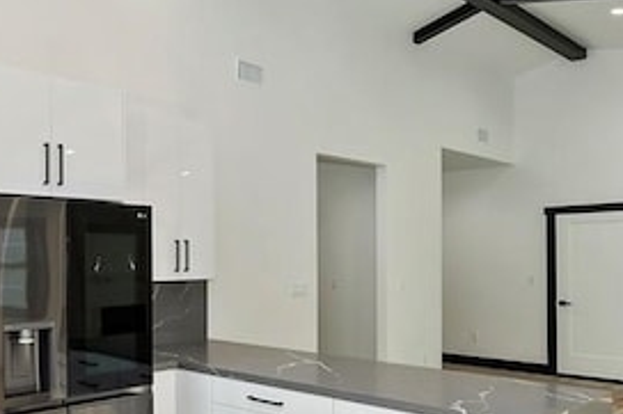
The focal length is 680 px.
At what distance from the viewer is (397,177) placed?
23.4ft

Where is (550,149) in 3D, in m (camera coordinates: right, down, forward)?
(2.78, -0.67, 9.35)

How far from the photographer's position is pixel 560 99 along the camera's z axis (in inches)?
366

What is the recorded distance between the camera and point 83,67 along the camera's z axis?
4.08 meters

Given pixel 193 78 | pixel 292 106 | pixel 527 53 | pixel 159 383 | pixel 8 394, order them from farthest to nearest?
pixel 527 53, pixel 292 106, pixel 193 78, pixel 159 383, pixel 8 394

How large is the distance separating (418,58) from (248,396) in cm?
500

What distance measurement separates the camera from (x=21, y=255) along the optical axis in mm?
2769

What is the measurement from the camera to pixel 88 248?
3.08 metres

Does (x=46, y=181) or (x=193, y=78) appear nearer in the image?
(x=46, y=181)

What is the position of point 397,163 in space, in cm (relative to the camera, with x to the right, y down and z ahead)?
(77, -41, 713)

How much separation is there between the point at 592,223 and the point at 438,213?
2276mm

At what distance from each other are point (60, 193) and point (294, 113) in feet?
9.45

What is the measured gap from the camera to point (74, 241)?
3001 millimetres

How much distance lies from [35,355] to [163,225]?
54.5 inches

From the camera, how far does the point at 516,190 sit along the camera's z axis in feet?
31.5

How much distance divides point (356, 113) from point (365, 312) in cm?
200

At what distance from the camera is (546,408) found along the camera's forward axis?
282cm

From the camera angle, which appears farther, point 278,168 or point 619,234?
point 619,234

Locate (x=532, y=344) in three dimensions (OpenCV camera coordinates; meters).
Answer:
(2.67, 1.77, 9.44)

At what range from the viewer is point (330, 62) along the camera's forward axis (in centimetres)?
625

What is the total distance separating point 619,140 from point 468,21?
2.64 metres

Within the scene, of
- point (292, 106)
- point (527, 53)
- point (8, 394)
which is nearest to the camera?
point (8, 394)

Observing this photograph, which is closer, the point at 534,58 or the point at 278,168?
the point at 278,168
